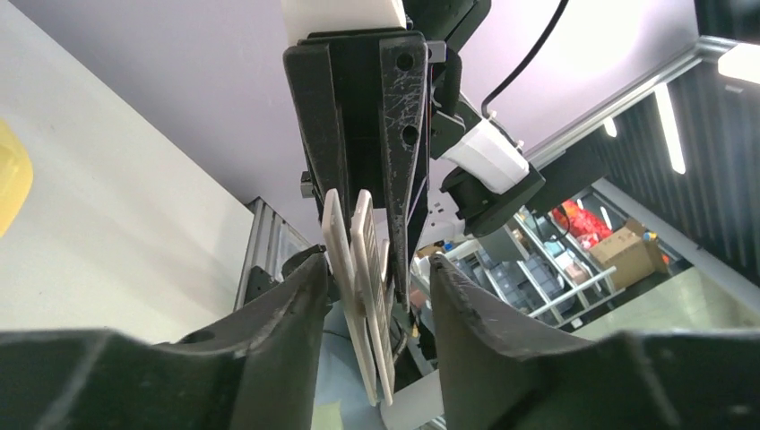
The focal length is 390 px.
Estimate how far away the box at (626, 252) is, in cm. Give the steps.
Real span ≈ 55.0 cm
Edges: (613, 234), (644, 276)
Span in pixels = √((644 - 613)² + (276 - 234)²) = 52 px
Depth = focal length · real span / span in pixels = 390 · 55.0 / 52 = 412.5 cm
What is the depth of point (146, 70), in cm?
65.4
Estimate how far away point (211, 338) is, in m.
0.070
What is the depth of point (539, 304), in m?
4.061
